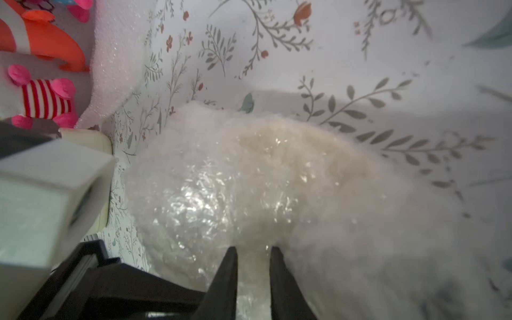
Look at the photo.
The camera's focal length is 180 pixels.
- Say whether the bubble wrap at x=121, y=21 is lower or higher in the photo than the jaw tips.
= higher
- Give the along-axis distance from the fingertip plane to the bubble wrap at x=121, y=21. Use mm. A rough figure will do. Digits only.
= 300
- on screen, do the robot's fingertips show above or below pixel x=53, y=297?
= above
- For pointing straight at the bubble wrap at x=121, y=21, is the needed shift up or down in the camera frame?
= up
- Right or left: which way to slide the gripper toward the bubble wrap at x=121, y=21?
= left
